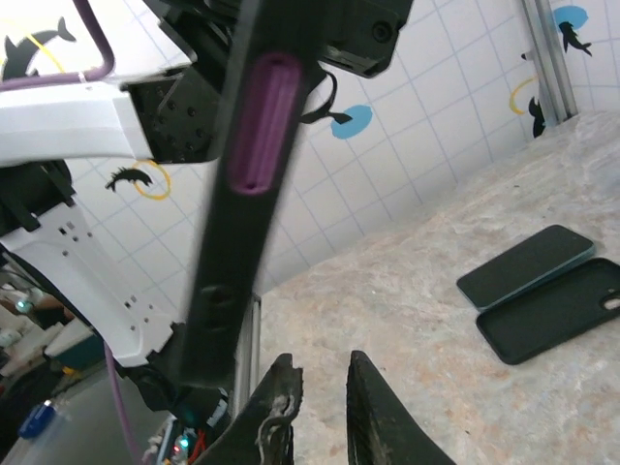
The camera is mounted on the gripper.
**Question:** Need to move the gripper away from the empty case seen at <557, 310> — which way sideways should it go?
**Answer:** left

**Question:** Is the gap between the gripper fingertips and the loose phone at most 91 cm, measured in a straight line?
**Answer:** yep

